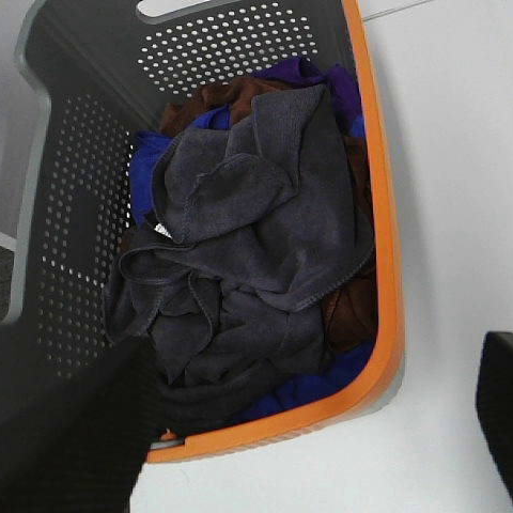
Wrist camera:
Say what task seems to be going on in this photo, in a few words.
picking cloths from a basket

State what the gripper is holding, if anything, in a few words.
nothing

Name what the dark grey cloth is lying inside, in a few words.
a grey basket with an orange rim

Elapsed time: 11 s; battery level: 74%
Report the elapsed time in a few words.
11 s

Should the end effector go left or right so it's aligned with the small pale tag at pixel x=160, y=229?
left

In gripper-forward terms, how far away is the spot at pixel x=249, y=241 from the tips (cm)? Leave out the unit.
27.9

